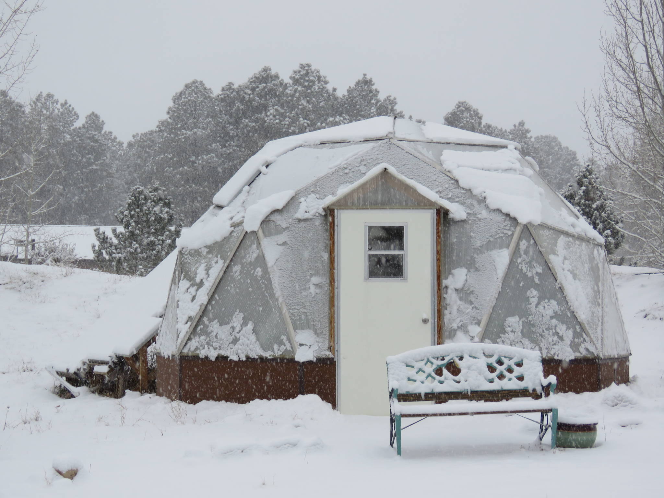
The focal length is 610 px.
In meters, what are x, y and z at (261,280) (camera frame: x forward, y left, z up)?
(7.44, 0.87, -0.38)

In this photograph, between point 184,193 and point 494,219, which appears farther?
point 184,193

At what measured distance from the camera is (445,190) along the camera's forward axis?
7.52 metres

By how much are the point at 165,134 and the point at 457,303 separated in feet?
110

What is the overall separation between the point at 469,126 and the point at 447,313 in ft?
110

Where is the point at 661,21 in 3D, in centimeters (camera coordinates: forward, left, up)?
(854, -463, 319)

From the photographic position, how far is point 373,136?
806cm

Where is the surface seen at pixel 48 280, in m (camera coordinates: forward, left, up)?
(15.77, 7.35, -0.81)

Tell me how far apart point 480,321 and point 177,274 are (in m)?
3.99

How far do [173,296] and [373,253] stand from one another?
9.31ft

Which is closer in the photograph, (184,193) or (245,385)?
(245,385)

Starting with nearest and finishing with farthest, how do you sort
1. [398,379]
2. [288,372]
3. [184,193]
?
[398,379] < [288,372] < [184,193]

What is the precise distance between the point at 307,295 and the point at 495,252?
231 cm

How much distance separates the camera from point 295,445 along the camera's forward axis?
529 centimetres

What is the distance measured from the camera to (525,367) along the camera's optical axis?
17.9 ft

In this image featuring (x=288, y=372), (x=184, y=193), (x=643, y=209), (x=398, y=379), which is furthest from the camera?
(x=184, y=193)

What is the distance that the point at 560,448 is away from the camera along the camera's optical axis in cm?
512

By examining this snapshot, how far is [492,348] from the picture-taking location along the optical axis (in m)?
5.45

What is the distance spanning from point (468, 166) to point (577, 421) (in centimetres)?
366

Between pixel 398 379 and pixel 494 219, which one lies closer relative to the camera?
pixel 398 379

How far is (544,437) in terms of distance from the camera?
18.5ft

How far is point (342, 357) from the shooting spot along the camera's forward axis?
7.04 metres

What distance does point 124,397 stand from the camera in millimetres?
8086
